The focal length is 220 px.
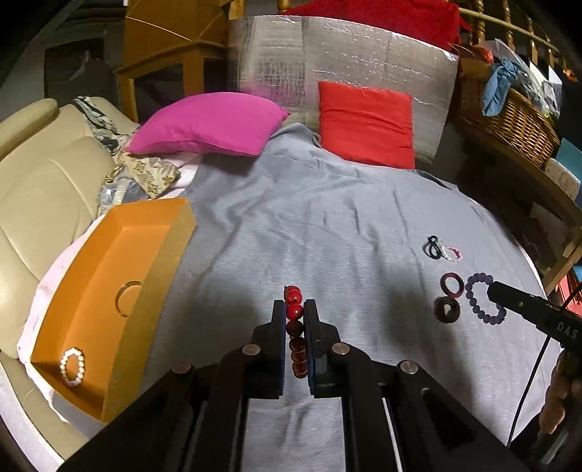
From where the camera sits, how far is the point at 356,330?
261 millimetres

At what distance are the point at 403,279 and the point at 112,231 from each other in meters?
0.556

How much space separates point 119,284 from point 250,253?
234 millimetres

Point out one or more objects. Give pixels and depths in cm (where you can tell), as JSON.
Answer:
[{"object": "thin bangle", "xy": [127, 297]}, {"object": "orange box", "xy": [159, 261], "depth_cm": 26.7}, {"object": "red pillow", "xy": [365, 123], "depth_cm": 72.8}, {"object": "wicker basket", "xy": [509, 112]}, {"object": "red bead bracelet", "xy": [294, 309]}, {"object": "white bead bracelet", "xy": [72, 364]}]

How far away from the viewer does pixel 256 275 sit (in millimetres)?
319

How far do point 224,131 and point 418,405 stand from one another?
52.4cm

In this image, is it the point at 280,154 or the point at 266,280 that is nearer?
the point at 266,280

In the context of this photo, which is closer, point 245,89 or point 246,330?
point 246,330

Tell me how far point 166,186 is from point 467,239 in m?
0.764

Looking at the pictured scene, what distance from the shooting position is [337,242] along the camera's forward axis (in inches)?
14.72

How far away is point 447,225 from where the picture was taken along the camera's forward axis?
43.8cm

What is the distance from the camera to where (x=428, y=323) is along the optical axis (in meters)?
0.260

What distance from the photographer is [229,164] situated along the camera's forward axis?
53.2 centimetres

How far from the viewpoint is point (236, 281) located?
12.06 inches

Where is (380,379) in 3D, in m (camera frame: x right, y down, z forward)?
(0.033, 0.047, 0.066)

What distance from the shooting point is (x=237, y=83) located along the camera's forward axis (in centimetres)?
77.7

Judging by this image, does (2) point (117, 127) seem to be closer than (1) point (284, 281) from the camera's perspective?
No

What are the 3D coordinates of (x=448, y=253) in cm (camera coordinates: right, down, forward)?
(31.3, 0.7, 36.3)
